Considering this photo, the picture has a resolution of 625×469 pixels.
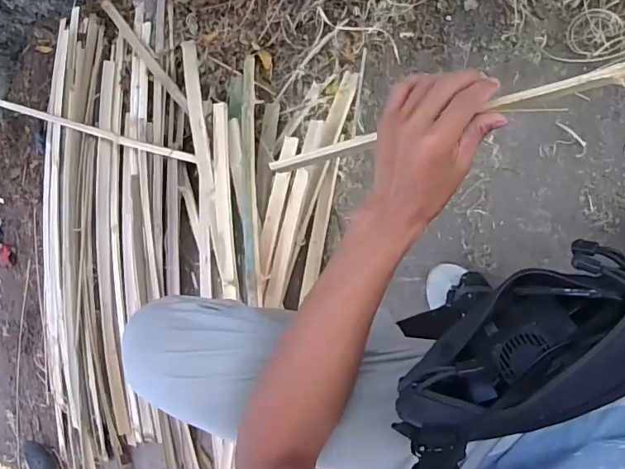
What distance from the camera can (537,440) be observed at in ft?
1.295

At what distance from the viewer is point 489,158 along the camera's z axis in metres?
0.791

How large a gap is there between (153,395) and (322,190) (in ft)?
1.806

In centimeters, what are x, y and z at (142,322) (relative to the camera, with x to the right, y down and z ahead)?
(-16.5, 8.8, 47.0)

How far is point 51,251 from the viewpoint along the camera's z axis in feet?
3.986

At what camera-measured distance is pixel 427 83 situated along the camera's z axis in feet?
1.271

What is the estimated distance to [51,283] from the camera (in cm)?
122.1

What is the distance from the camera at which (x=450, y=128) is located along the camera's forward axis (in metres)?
0.374

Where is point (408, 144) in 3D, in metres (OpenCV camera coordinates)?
(0.074, -0.070, 0.387)

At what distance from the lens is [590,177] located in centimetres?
71.6

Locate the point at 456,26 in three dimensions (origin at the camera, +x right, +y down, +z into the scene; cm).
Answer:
(24.5, -36.2, 81.0)

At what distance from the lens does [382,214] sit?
1.332ft

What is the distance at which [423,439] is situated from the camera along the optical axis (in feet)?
1.000
